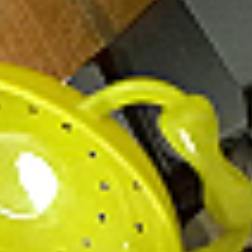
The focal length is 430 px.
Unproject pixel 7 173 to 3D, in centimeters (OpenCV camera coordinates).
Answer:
(-4.4, 1.7, 15.8)

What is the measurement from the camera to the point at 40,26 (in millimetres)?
1097

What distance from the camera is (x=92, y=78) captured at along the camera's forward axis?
0.71 metres

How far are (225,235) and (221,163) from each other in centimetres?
2.4

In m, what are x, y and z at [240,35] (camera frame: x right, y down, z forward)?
(0.142, -0.114, 0.538)

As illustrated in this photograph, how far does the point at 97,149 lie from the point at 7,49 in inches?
44.32

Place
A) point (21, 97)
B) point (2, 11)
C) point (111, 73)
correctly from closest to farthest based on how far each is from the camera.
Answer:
point (21, 97)
point (111, 73)
point (2, 11)

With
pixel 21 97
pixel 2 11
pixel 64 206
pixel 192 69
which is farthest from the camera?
pixel 2 11

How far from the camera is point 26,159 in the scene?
15.5cm

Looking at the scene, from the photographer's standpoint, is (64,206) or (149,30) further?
(149,30)

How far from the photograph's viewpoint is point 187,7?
570 mm

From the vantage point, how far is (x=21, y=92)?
119 millimetres

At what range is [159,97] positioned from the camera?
0.14m

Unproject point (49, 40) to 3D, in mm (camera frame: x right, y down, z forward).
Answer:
(-197, -222, 1096)

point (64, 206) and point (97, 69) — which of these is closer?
point (64, 206)

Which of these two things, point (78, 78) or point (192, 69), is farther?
point (78, 78)

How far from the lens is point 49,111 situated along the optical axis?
0.426 feet

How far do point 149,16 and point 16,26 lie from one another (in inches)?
23.11

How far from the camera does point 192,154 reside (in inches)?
5.54

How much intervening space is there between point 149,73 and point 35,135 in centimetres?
54.2

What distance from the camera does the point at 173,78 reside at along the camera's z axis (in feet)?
2.12

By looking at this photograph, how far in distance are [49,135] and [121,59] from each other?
1.916ft

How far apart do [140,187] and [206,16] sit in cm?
46.0
